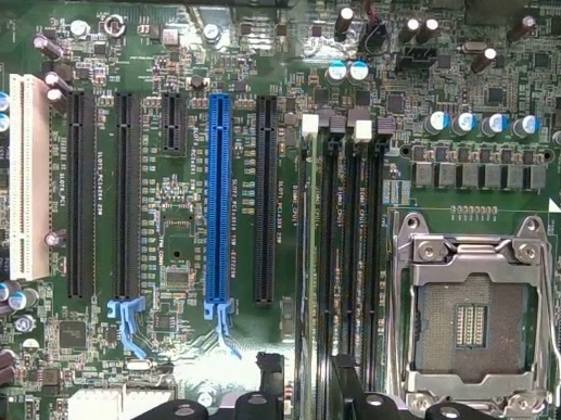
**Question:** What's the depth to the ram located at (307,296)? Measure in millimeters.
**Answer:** Approximately 190 millimeters.

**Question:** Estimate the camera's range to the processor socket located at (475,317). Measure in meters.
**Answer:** Approximately 0.191 meters.

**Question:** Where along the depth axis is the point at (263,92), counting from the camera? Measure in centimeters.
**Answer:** Approximately 19.6 centimeters.

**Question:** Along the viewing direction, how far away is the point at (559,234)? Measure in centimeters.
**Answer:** Approximately 19.5 centimeters.

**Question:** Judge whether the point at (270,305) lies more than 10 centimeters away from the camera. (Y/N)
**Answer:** Y.

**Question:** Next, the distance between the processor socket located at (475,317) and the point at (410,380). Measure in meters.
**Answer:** Approximately 0.042 meters.

